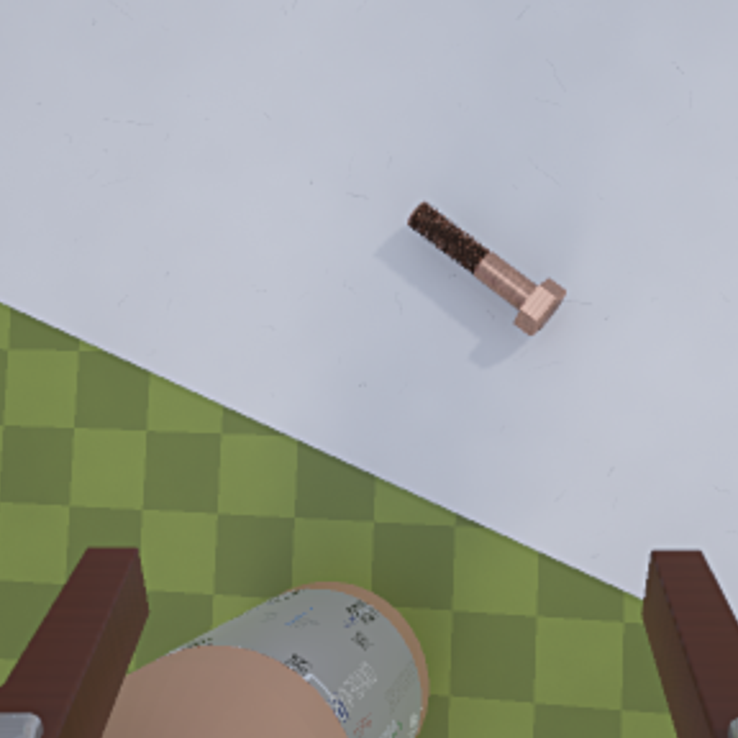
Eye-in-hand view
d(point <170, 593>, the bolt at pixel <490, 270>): 15.0 centimetres
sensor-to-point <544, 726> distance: 28.5 centimetres
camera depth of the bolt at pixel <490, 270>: 28.5 centimetres
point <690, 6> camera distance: 28.9 centimetres
